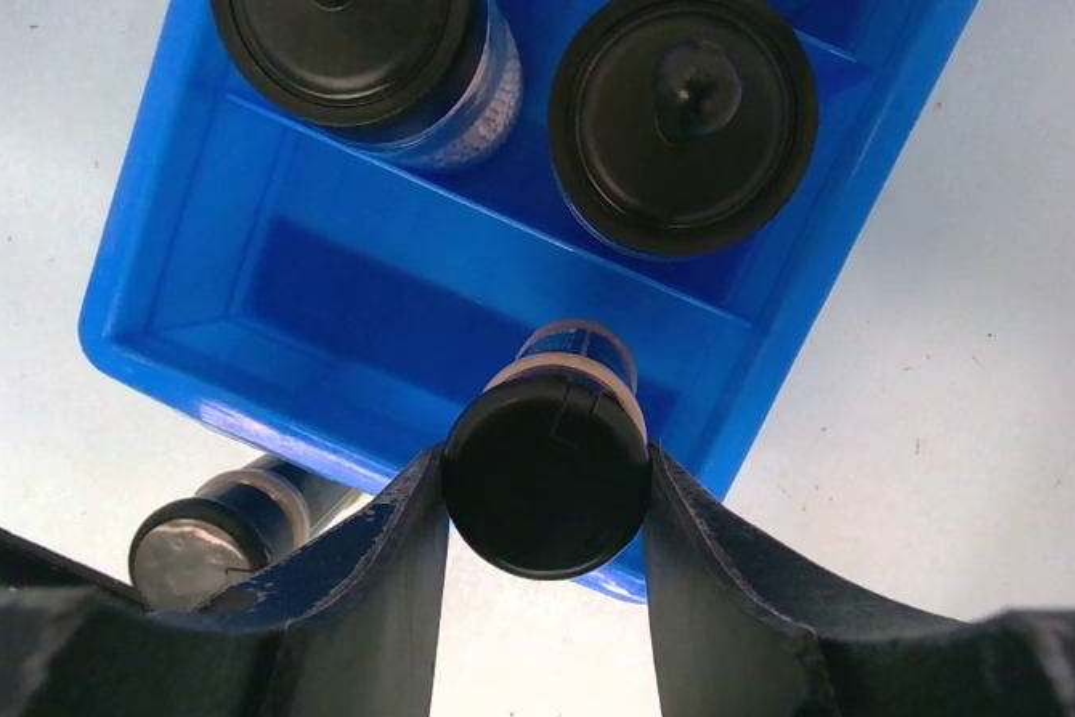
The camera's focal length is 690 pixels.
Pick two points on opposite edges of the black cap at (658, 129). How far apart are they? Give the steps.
Real size ≈ 6.1 cm
Edge pixels: (549, 129), (815, 129)
Size in the image = 815 - 549 = 266 px
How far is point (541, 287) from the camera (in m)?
0.28
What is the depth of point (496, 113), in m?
0.23
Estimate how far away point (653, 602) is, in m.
0.13
